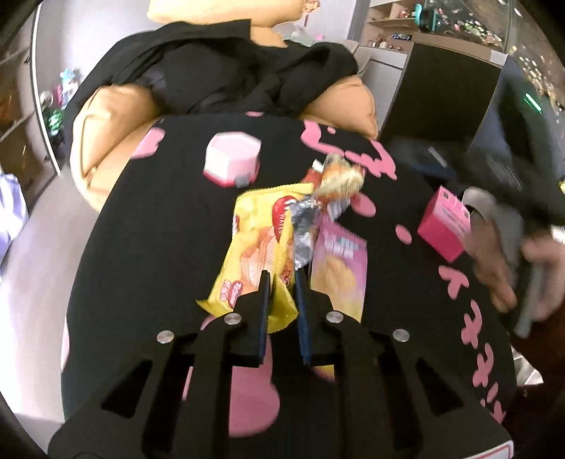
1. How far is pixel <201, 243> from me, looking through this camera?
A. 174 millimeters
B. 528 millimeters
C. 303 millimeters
A
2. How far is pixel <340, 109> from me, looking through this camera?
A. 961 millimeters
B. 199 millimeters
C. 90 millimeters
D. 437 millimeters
D
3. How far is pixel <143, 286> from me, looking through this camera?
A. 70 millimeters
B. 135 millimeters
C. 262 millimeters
B
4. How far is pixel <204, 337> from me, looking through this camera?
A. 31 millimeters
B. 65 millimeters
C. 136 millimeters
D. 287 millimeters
B
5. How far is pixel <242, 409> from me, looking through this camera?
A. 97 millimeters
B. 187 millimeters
A
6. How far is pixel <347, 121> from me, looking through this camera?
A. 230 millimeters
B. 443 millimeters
B
